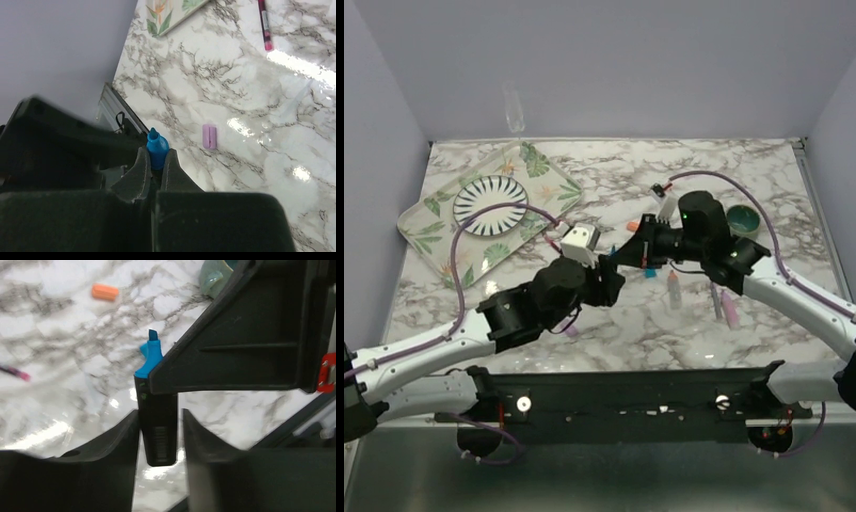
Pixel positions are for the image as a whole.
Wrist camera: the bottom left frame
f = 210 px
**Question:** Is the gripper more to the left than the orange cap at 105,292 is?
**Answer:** nope

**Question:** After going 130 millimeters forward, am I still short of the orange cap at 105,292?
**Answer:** yep

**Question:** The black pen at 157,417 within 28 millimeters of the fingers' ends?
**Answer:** yep

